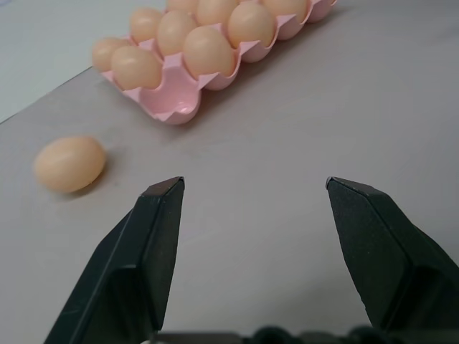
Across, is the loose egg at pixel [69, 164] bigger than 2 centimeters? Reply YES or NO.
YES

